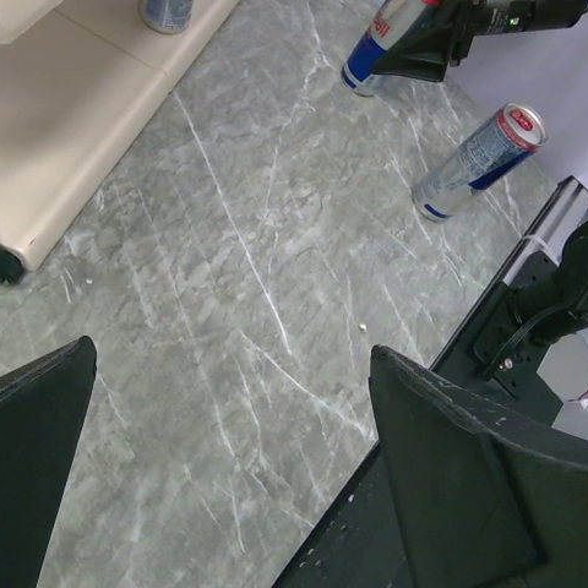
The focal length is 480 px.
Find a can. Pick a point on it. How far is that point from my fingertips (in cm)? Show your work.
Where the fingertips would meet: at (230, 354), depth ≈ 14.9 cm
Can: at (513, 134), depth ≈ 42.7 cm
Ahead = object depth − fingertip depth = 42.7 − 14.9 = 27.8 cm
Right of the fingertips ≈ 24.4 cm
Down from the fingertips ≈ -16.4 cm
Distance = √(ahead² + right² + down²) = √(27.8² + 24.4² + (-16.4)²) = 40.5 cm
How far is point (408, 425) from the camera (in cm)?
11.1
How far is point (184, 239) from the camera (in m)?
0.418
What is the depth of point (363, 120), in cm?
56.7
